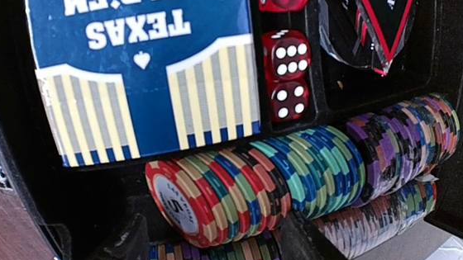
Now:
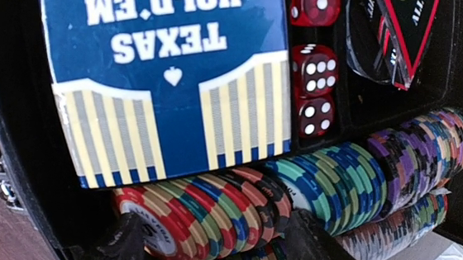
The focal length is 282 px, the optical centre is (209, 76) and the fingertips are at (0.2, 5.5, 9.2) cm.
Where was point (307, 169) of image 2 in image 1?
[279, 149]
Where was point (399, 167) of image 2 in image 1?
[379, 150]
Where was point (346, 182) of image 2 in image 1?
[319, 163]
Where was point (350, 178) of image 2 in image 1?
[324, 159]
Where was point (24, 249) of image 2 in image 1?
[19, 235]
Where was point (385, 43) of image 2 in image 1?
[362, 28]
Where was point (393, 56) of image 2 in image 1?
[371, 41]
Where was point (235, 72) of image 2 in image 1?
[200, 55]
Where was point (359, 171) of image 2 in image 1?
[334, 152]
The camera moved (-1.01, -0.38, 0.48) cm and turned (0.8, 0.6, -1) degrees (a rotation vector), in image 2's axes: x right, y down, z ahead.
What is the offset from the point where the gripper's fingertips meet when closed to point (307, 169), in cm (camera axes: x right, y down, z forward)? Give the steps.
In image 1: (279, 149)
Lens distortion: too large to triangulate
Depth ≈ 8.7 cm
Right of the camera ≈ 3.3 cm
Down from the camera ≈ 3.1 cm
From the fingertips = (right, down, depth) - fingertips = (3.3, 3.1, 8.7) - (0.2, 5.5, 9.2) = (3.1, -2.4, -0.5) cm
Would the fingertips close on that exact spot? no
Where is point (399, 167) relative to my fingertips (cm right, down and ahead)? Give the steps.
In image 1: (379, 150)
Lens distortion: too large to triangulate
Depth ≈ 8.5 cm
Right of the camera ≈ 7.2 cm
Down from the camera ≈ 3.4 cm
From the fingertips = (right, down, depth) - fingertips = (7.2, 3.4, 8.5) - (0.2, 5.5, 9.2) = (7.0, -2.1, -0.7) cm
Would the fingertips close on that exact spot? no
